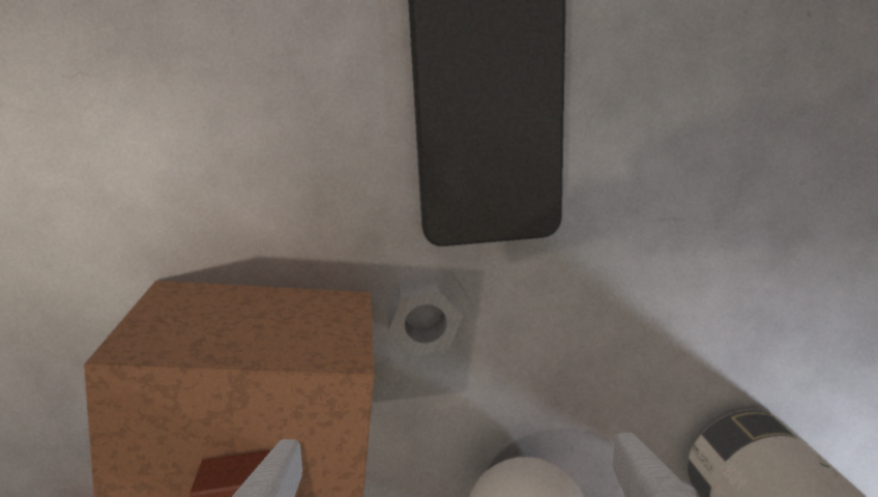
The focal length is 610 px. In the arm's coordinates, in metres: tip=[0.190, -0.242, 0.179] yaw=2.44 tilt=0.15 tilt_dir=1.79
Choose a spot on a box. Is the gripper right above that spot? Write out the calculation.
Box: pixel (231, 386)
Where the gripper would land: (415, 280)
Gap right in the image ≈ -0.076 m
Gap up in the image ≈ -0.005 m
Image right, in the arm's axes = (cos(yaw), sin(yaw)) = (cos(2.44), sin(2.44)) = (-0.764, 0.645)
Image up, in the arm's axes = (-sin(yaw), cos(yaw)) = (-0.645, -0.764)
Move = gap right × image right + gap up × image up = -0.076 × (-0.764, 0.645) + (-0.005) × (-0.645, -0.764) = (0.061, -0.045) m
Goal = tip + move = (0.190, -0.242) + (0.061, -0.045) = (0.251, -0.287) m
Length of the move = √(0.061² + (-0.045)²) = 0.076 m
Lined up (within 0.02 m)? 0.076 ≥ 0.02, so no
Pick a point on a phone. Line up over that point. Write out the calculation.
Phone: pixel (489, 117)
Where the gripper would land: (415, 280)
Gap right in the image ≈ 0.035 m
Gap up in the image ≈ 0.081 m
Image right, in the arm's axes = (cos(yaw), sin(yaw)) = (cos(2.44), sin(2.44)) = (-0.764, 0.645)
Image up, in the arm's axes = (-sin(yaw), cos(yaw)) = (-0.645, -0.764)
Move = gap right × image right + gap up × image up = 0.035 × (-0.764, 0.645) + 0.081 × (-0.645, -0.764) = (-0.079, -0.039) m
Goal = tip + move = (0.190, -0.242) + (-0.079, -0.039) = (0.111, -0.281) m
Length of the move = √((-0.079)² + (-0.039)²) = 0.088 m
Lined up before the move (within 0.02 m)? 0.088 ≥ 0.02, so no
